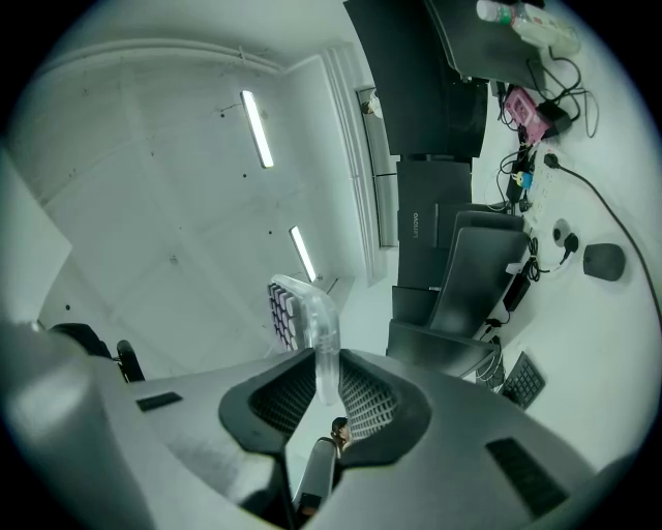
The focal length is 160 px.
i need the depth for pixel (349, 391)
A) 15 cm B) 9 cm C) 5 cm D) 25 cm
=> B)
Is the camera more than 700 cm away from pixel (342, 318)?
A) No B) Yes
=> A)
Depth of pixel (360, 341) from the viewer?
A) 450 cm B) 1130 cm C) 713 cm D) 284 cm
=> D)
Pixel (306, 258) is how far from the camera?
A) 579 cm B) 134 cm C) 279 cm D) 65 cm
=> C)
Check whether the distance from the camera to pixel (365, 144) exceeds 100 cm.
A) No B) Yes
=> B)
